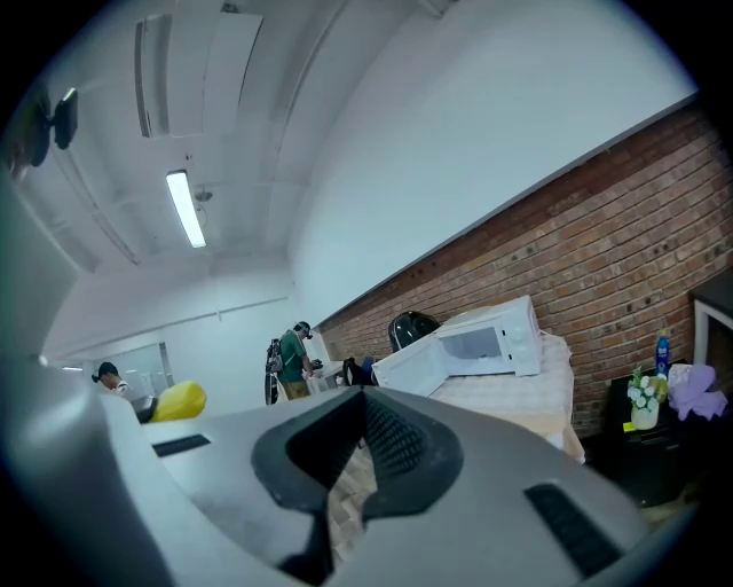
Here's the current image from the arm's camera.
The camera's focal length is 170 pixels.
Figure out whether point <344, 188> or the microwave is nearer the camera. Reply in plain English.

The microwave is closer.

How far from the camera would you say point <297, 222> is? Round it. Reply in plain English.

It's roughly 8 feet from the lens.

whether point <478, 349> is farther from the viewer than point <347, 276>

No

